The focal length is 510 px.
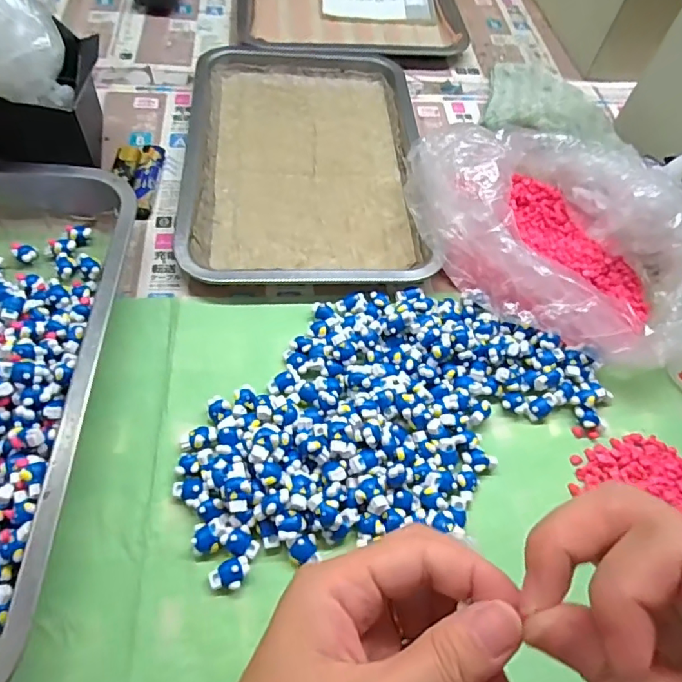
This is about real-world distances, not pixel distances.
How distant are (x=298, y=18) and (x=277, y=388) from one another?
0.51 m

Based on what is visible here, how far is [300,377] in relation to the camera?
34.5 centimetres

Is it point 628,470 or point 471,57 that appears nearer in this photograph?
point 628,470

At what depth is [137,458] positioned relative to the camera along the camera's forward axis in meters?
0.31

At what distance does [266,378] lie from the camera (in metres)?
0.35

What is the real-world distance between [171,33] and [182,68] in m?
0.07

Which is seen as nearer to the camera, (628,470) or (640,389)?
(628,470)

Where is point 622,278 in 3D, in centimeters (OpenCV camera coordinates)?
(22.3, -5.0, 40.3)

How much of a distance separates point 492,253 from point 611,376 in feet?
0.41

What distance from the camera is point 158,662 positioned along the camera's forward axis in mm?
259

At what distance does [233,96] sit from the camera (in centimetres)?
51.6

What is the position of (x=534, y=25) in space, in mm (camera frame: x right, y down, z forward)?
(249, -407, 657)

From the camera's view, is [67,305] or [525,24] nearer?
[67,305]

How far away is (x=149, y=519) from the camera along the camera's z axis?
294 mm

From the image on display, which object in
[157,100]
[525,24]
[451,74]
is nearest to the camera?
[157,100]

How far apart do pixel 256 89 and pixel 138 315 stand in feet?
0.96

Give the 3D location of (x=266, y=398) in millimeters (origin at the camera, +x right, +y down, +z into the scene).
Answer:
(-47, 36, 325)

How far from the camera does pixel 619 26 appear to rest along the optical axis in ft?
1.79

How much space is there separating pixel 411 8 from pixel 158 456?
2.010 ft

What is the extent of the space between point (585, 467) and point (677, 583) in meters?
0.21

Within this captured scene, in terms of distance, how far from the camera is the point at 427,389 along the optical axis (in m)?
0.34

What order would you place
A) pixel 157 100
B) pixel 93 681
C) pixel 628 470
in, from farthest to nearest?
pixel 157 100 > pixel 628 470 > pixel 93 681

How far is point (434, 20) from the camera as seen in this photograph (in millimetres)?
625
